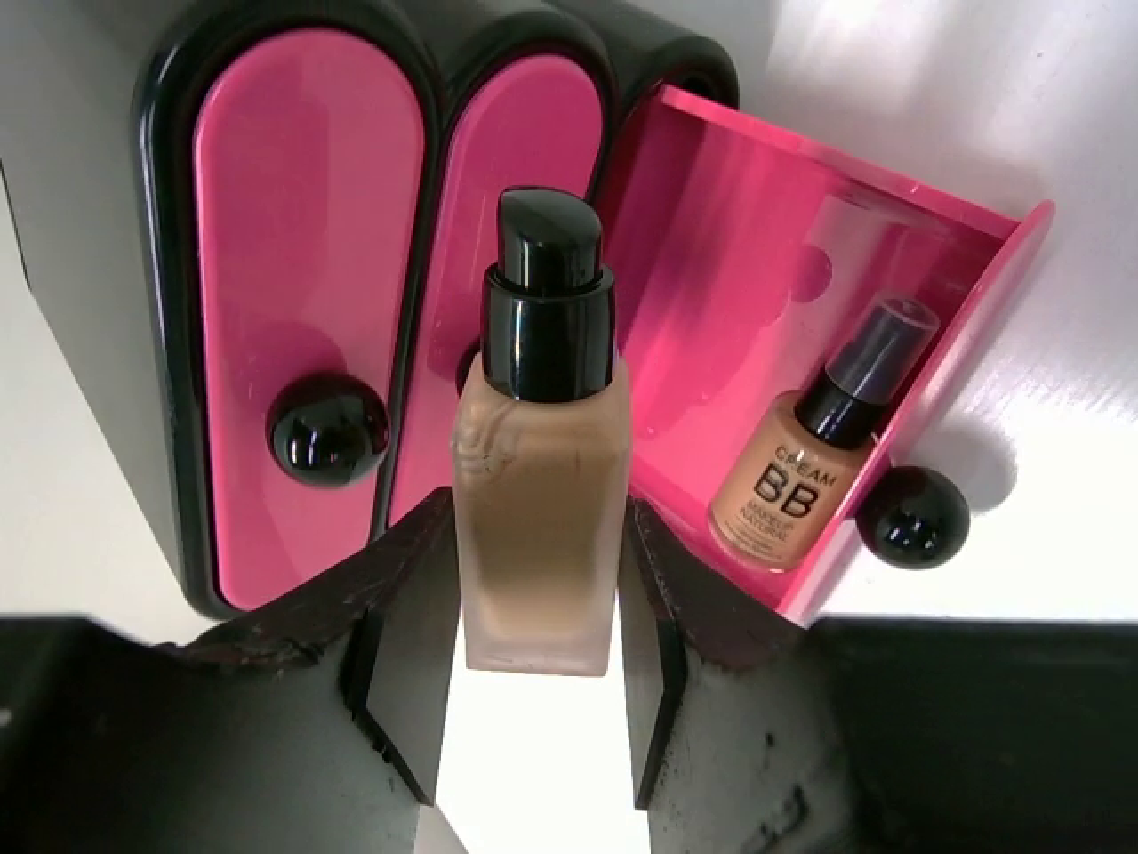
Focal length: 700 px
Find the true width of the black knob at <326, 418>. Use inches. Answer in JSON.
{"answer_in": 1.1}
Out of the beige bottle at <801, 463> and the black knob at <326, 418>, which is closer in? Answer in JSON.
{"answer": "black knob"}
